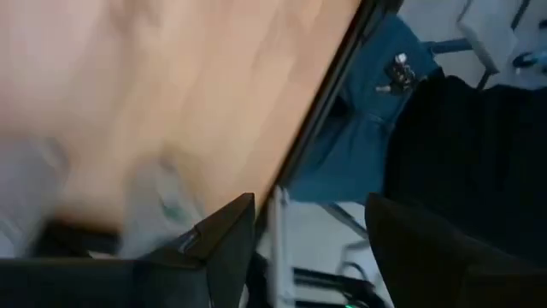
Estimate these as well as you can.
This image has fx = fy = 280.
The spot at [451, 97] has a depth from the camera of 0.689m.
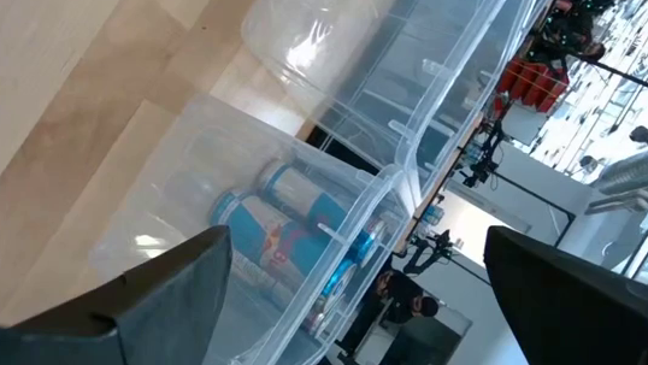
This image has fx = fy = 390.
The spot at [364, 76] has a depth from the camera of 0.475m.
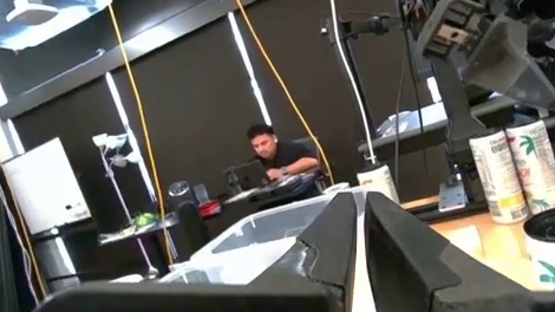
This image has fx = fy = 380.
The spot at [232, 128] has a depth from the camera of 3.380m.
